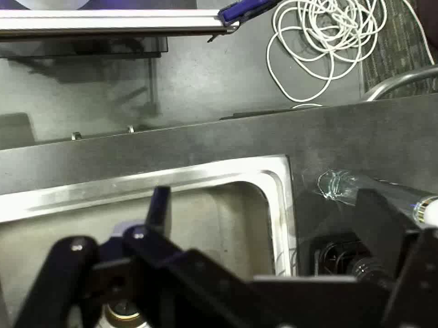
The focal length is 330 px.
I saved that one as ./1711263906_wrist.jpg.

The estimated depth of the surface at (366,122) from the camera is 0.555 m.
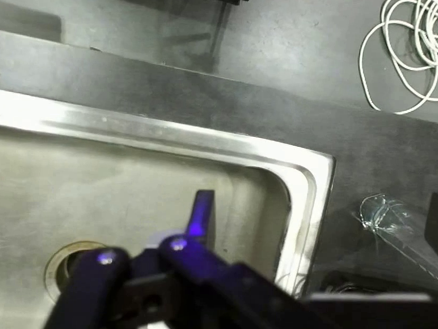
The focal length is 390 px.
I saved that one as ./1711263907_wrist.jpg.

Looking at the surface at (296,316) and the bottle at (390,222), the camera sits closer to the surface at (296,316).
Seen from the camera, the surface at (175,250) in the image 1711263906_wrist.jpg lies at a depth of 0.104 m.
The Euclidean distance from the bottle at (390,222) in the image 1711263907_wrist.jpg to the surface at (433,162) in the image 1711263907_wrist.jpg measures 0.118 m.
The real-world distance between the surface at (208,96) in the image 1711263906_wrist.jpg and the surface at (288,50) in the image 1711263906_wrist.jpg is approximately 0.401 m.
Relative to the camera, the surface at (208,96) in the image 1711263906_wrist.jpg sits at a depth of 1.356 m.
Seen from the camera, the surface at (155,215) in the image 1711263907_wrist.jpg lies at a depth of 0.573 m.
